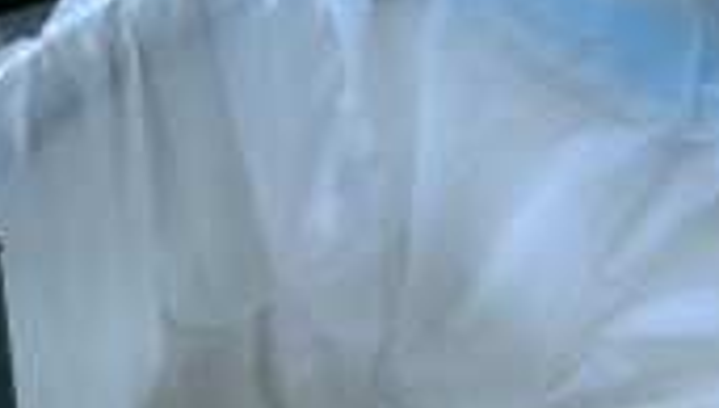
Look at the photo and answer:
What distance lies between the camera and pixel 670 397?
0.783 feet

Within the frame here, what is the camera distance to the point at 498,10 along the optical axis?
0.197m

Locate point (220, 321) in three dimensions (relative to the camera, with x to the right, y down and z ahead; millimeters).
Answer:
(-42, 35, 273)

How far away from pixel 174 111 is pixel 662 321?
12.8cm

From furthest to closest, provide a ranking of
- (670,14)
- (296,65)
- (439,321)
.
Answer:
(439,321) → (296,65) → (670,14)

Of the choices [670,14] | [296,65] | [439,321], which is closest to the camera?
[670,14]

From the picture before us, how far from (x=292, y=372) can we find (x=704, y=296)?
15.0 cm

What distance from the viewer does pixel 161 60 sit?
210 mm

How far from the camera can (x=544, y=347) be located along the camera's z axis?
0.846ft

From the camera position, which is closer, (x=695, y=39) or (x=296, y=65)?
(x=695, y=39)

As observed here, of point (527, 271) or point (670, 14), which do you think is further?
point (527, 271)

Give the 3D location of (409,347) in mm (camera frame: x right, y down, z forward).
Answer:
(16, 47, 297)

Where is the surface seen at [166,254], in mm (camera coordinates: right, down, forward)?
(-51, 13, 238)

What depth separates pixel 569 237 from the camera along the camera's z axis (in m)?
0.224

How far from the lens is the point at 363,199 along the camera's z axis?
0.813 ft

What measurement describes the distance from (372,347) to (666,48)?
0.156 meters

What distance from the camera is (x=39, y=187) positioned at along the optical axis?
194 mm

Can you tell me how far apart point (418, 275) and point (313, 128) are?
5.8cm

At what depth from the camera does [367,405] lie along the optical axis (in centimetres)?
33.1

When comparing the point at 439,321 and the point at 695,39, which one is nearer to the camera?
the point at 695,39

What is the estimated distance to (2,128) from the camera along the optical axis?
18.4cm

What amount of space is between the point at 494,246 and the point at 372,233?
0.034 m

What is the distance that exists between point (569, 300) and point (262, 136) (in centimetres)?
9.0
